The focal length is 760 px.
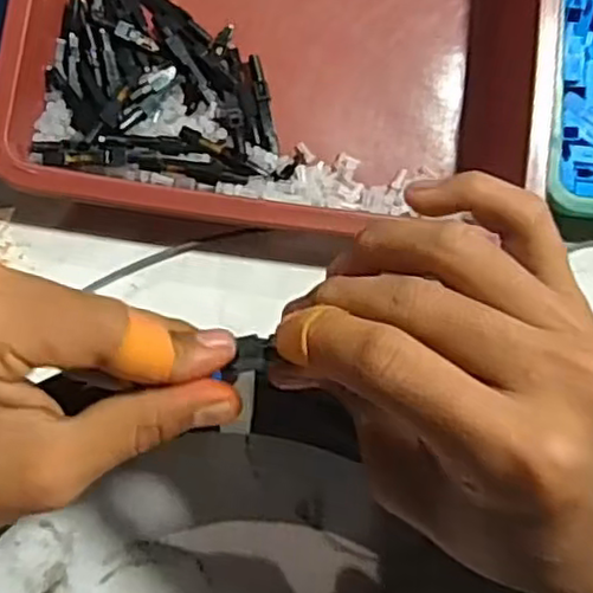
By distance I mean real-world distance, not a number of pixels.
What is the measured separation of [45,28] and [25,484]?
261 millimetres

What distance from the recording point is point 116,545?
319 millimetres

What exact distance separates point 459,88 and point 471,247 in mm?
220

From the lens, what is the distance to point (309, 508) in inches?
13.37

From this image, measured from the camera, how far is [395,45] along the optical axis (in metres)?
0.417

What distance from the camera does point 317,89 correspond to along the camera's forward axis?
0.414 m

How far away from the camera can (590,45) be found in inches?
16.46

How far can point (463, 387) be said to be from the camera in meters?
0.203

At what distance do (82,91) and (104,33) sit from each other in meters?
0.034

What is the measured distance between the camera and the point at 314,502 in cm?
34.1

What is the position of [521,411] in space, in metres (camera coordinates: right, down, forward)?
(0.054, 0.027, 0.202)

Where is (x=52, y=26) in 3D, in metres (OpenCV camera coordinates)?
(-0.131, -0.145, 0.382)

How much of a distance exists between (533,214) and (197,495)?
0.597ft

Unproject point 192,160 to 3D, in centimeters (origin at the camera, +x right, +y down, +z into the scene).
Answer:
(-5.5, -7.2, 38.9)

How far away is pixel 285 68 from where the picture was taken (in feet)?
1.348

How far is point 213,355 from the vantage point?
0.236m
